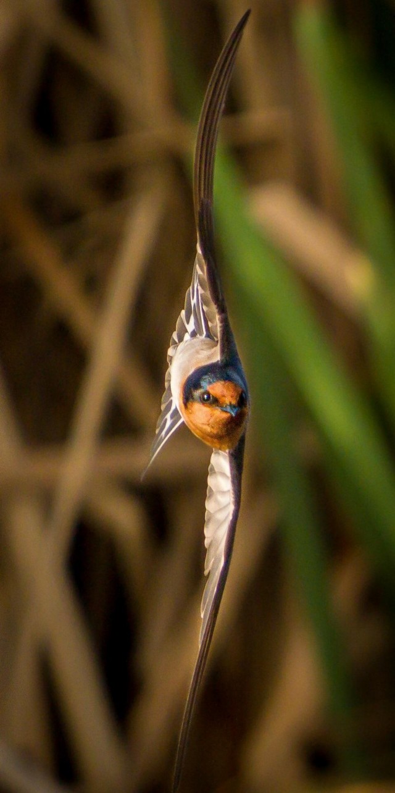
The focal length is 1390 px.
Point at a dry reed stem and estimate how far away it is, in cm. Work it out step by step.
Position in the image: (102, 365)
Opposite edges: (58, 558), (156, 184)
Span in the image = √((156 - 58)² + (558 - 184)²) = 387 px
True span ≈ 21.0 cm
Distance = focal length · true span / span in the image = 1390 · 21.0 / 387 = 75.4 cm
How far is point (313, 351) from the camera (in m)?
0.718
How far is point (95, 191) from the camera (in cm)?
85.4
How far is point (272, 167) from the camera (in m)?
0.912
